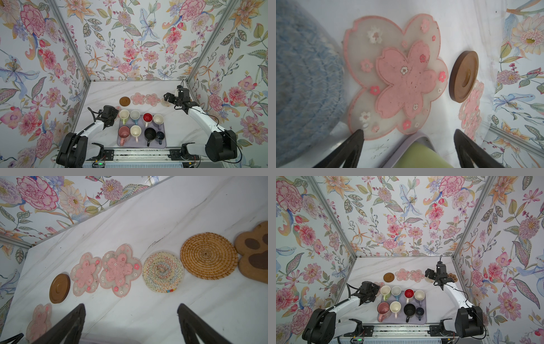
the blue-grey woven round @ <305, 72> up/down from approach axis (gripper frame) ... 6.5 centimetres up
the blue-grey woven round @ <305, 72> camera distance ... 6.2 centimetres
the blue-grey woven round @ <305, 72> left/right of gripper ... left
